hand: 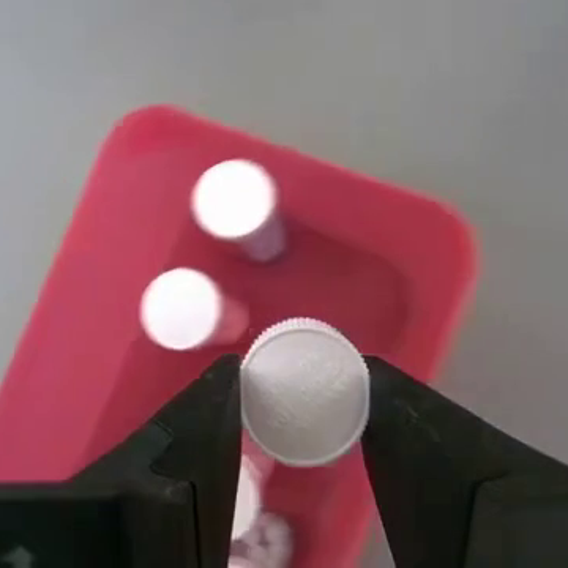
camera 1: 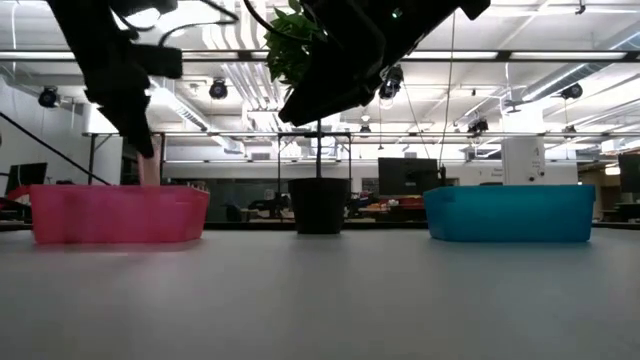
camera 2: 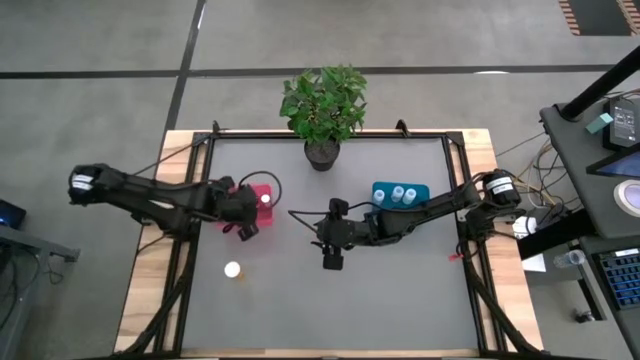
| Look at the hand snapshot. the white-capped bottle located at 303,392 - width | 0.023 meters |
